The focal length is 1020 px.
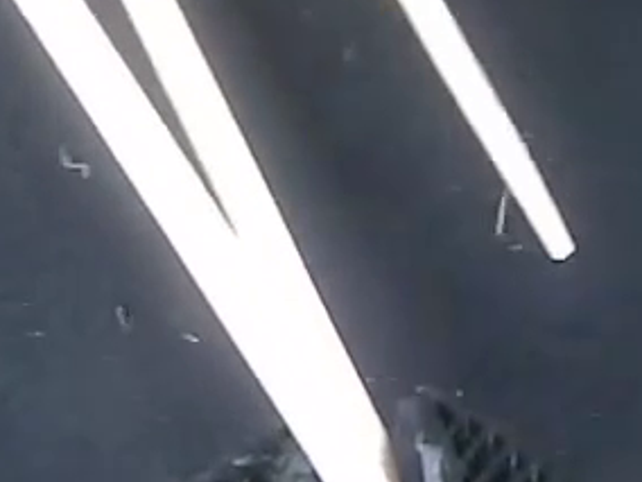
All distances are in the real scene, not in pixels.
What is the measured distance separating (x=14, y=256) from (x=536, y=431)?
0.308 feet

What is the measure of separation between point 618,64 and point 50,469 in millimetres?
112

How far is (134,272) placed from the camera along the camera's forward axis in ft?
0.527

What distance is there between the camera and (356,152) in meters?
0.162

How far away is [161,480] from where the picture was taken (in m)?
0.171

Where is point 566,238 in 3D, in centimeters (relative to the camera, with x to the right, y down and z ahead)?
(4.2, 0.0, 17.4)

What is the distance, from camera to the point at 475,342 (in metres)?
0.176

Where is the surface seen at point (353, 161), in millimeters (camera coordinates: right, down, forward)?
(5, -12, 162)

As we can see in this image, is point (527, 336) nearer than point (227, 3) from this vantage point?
No

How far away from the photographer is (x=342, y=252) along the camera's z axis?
0.166m

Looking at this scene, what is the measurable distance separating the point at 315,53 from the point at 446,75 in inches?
0.84

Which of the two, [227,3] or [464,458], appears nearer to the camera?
[464,458]

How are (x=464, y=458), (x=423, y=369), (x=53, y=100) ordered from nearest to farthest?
(x=464, y=458) → (x=53, y=100) → (x=423, y=369)

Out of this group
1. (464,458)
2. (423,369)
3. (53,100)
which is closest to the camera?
(464,458)

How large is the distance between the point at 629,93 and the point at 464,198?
33mm

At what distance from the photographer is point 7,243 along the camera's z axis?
0.511 feet

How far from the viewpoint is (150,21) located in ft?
0.491

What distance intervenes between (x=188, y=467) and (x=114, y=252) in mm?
39

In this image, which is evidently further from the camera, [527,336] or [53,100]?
[527,336]

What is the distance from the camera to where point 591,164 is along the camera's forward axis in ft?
0.562

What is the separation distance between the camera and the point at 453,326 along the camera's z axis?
0.175m

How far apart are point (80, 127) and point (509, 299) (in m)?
0.075

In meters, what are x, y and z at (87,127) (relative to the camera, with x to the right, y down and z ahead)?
(-0.033, -0.016, 0.153)
